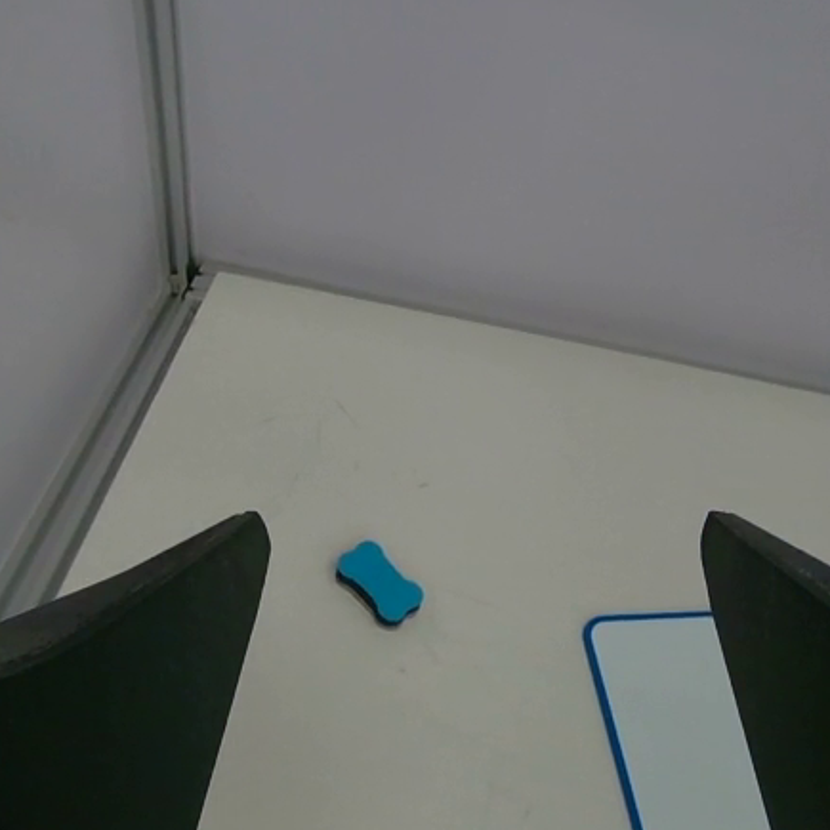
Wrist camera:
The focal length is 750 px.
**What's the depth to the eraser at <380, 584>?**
Approximately 59.6 centimetres.

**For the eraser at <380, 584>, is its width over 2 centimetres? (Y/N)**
Y.

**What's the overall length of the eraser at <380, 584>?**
Approximately 7.5 centimetres.

